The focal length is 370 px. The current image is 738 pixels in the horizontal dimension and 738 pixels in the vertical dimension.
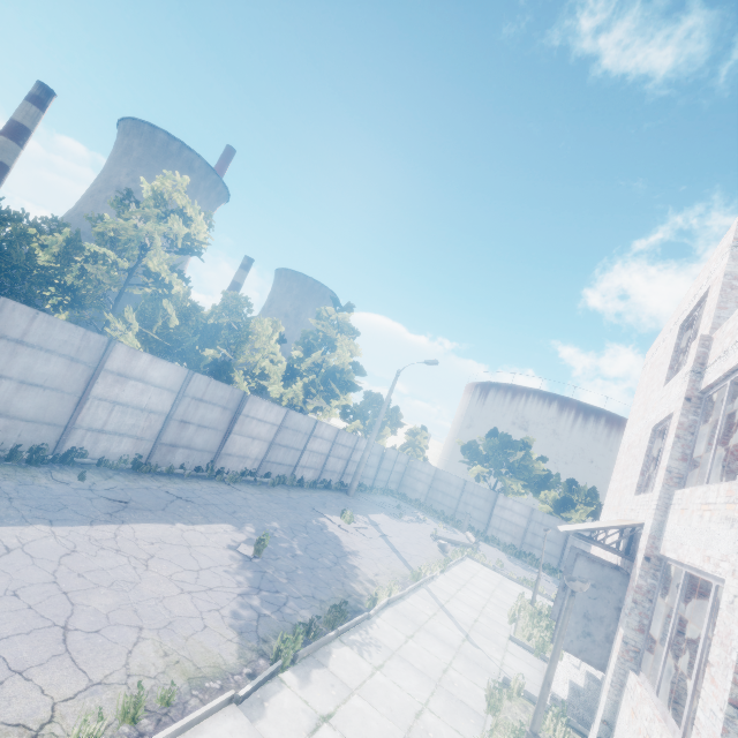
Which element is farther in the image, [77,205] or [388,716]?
[77,205]

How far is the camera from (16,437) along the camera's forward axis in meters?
9.93

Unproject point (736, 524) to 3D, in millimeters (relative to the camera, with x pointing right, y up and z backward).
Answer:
(4790, -2023, -4812)

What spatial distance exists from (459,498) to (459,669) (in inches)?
1032

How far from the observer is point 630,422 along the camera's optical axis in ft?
52.0

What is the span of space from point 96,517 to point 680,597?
38.2 ft

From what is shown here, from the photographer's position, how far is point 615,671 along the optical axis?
23.5 ft

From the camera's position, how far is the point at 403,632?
898 cm

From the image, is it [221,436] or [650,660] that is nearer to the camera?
[650,660]

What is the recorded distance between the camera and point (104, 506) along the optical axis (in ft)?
29.7

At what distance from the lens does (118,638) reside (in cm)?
535

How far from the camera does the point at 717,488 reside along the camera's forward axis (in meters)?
5.66

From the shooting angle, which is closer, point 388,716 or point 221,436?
point 388,716

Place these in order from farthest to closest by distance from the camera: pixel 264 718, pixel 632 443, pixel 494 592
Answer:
pixel 494 592, pixel 632 443, pixel 264 718

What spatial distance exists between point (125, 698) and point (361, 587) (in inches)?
286

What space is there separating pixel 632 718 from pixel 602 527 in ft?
11.5

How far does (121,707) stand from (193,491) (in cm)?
903

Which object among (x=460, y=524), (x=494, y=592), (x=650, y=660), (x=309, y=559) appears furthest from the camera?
(x=460, y=524)

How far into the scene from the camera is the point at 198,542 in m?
9.24

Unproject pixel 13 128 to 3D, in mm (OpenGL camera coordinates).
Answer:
(-60405, 40824, -62656)

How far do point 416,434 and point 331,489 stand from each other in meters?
16.7

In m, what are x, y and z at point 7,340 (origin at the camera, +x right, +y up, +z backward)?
(-9.17, 0.72, -9.36)

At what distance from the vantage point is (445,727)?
6.33 m
